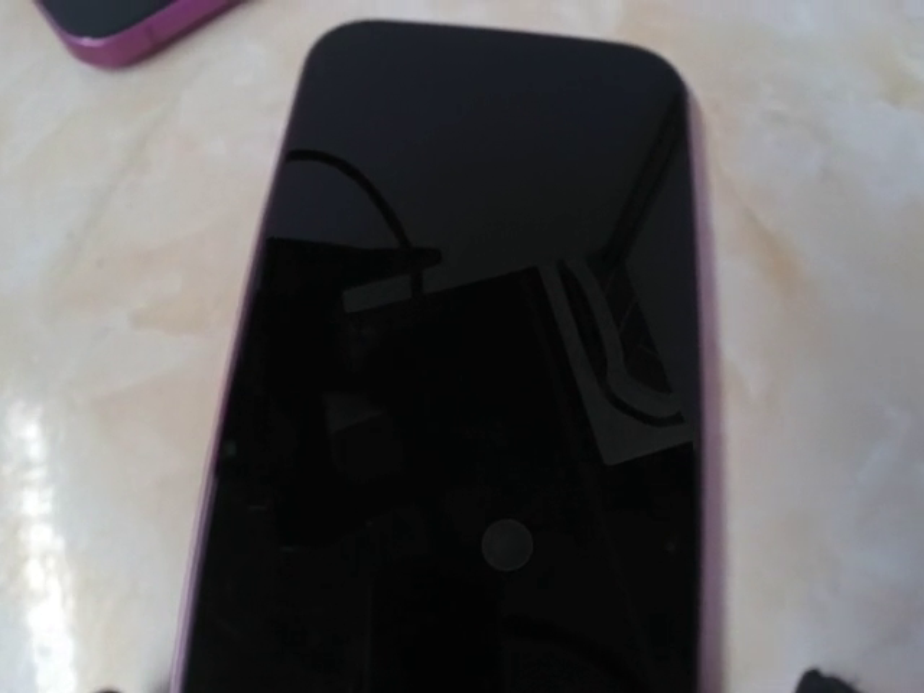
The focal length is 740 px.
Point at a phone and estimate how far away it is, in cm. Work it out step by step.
Position in the image: (462, 376)
Edge pixels: (233, 356), (715, 356)
Size in pixels = 715 - 233 = 482 px
Real size ≈ 7.7 cm
Distance from the camera = focal length × real size / size in pixels = 740 × 7.7 / 482 = 11.8 cm
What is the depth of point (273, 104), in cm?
13.4
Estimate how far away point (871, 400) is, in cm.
11.5
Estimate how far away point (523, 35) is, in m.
0.132
